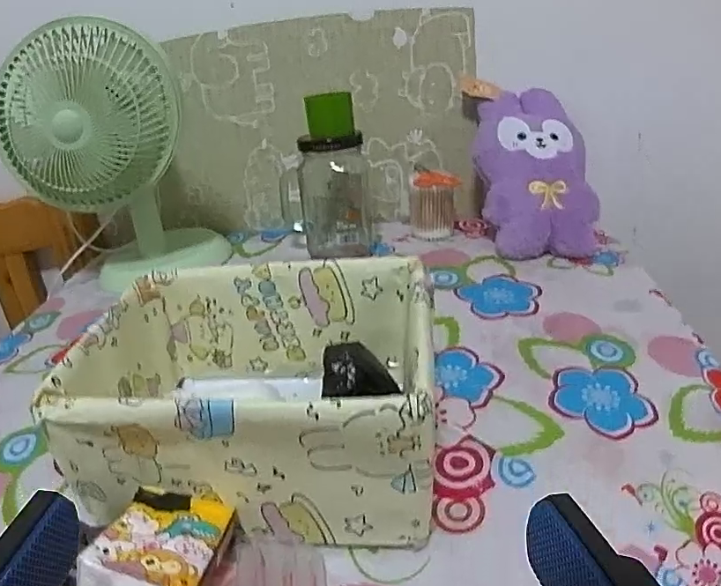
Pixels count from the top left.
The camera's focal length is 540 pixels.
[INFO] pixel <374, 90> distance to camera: 26 in
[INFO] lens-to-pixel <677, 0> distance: 22 in
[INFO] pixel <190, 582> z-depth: 7 in
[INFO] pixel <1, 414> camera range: 15 in
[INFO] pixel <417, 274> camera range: 13 in
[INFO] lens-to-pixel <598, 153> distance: 27 in
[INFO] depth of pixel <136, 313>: 13 in
